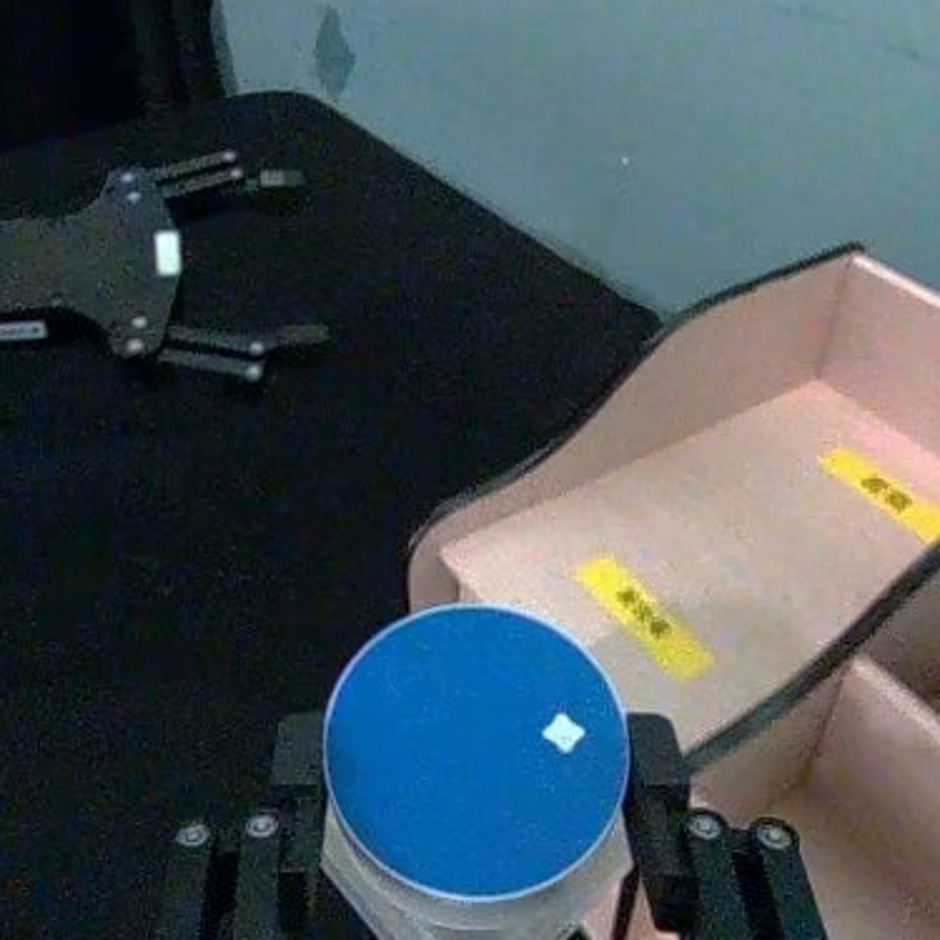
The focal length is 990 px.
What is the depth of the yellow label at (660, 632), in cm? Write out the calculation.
Real size ≈ 4.9 cm
Edges: (589, 562), (701, 673)
Size in the image = √((701 - 589)² + (673 - 562)²) = 158 px
Depth = focal length · real size / size in the image = 990 · 4.9 / 158 = 30.7 cm
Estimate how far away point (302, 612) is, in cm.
40.6
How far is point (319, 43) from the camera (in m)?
0.804
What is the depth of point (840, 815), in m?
0.277
